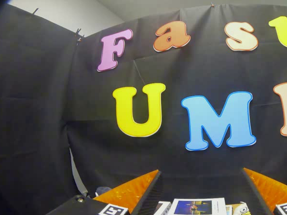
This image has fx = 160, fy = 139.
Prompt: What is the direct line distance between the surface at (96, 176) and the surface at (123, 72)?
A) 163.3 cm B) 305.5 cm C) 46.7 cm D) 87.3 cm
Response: D) 87.3 cm

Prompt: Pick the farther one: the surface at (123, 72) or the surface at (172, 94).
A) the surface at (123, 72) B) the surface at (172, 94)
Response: A) the surface at (123, 72)

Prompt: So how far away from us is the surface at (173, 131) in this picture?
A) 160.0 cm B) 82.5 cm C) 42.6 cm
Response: B) 82.5 cm

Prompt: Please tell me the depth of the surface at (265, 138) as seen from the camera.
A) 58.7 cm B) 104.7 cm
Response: A) 58.7 cm

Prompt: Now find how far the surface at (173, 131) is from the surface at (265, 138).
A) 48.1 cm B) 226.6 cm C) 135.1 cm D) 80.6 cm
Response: A) 48.1 cm

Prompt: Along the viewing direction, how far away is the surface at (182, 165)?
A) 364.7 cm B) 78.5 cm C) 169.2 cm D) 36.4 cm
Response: B) 78.5 cm

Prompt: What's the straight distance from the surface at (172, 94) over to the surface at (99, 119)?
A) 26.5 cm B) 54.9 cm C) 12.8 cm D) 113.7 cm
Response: B) 54.9 cm

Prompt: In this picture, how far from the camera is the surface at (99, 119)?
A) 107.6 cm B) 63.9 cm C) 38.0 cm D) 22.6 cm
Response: A) 107.6 cm

